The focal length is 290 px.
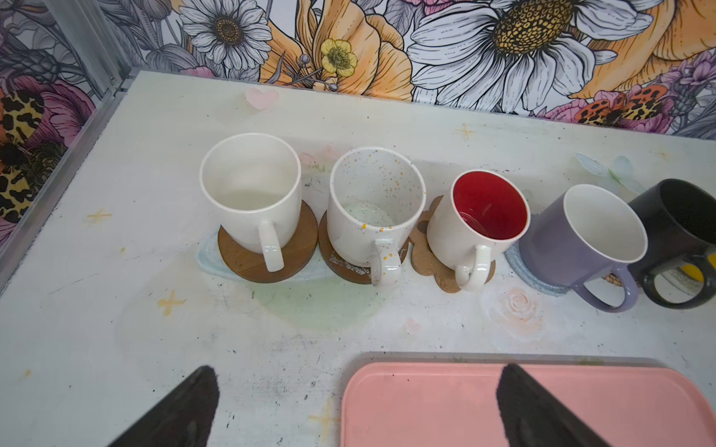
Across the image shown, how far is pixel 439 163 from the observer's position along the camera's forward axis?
435mm

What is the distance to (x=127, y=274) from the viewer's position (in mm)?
299

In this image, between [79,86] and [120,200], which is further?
[79,86]

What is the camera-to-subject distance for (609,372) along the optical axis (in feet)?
1.01

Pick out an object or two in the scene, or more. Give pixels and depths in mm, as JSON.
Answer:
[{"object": "brown disc", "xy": [345, 269], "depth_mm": 320}]

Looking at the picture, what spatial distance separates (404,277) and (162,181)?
31.4 centimetres

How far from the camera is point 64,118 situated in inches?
15.97

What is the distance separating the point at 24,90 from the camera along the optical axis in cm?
35.0

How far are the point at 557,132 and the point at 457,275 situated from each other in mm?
379

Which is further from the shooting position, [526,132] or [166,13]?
[526,132]

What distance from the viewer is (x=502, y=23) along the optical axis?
0.42 m

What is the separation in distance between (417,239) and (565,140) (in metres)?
0.36

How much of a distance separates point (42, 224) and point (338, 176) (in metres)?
0.33

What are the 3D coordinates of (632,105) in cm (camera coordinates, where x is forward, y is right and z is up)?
(53.3, 51.2, 20.5)

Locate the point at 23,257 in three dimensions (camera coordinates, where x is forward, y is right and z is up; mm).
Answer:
(295, -339, -33)

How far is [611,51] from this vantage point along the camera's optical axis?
450 millimetres

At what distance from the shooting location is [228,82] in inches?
18.14

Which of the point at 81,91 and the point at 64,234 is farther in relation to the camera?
the point at 81,91
